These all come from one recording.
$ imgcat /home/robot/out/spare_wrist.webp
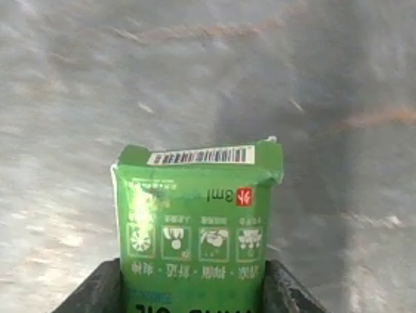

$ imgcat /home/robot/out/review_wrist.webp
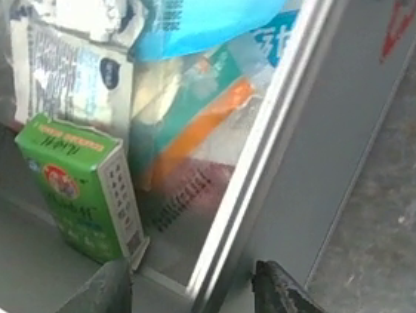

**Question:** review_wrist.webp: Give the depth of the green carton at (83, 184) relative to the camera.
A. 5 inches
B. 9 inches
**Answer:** B.

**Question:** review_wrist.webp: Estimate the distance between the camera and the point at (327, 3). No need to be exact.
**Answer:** 5 inches

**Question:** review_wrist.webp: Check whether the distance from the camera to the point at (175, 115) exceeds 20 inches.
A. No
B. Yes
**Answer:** A.

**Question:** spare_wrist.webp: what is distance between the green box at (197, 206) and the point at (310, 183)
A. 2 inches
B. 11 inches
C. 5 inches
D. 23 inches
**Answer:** A.

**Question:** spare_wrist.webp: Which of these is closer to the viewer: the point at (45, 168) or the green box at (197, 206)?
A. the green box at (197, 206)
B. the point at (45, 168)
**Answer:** A.

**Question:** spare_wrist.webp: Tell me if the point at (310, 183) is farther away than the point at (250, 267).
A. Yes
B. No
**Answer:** A.

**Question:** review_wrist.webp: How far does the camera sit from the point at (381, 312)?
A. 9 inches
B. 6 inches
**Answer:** A.

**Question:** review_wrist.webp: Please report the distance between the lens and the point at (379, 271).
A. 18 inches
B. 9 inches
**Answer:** B.

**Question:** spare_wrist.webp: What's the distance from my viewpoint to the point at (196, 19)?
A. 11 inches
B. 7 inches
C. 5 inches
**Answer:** B.

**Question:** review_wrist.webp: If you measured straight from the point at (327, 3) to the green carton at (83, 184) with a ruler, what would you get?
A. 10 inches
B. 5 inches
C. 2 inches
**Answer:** B.

